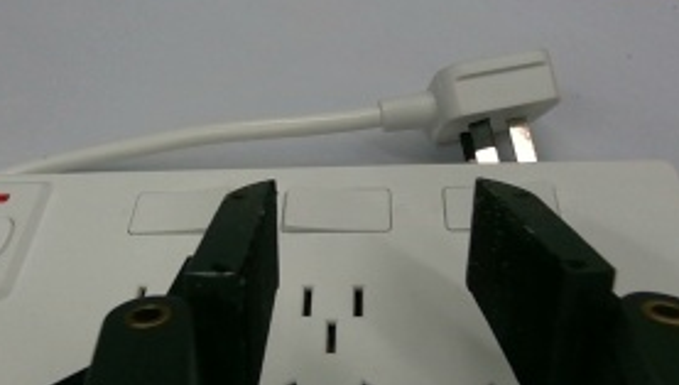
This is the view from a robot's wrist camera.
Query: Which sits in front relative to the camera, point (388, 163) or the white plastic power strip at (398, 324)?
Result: white plastic power strip at (398, 324)
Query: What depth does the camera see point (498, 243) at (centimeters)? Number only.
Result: 9.1
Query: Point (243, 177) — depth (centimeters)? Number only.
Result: 15.3
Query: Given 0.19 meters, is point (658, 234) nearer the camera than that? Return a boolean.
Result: True
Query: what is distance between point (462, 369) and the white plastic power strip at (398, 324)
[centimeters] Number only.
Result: 1.7
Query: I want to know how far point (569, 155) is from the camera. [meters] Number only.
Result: 0.178
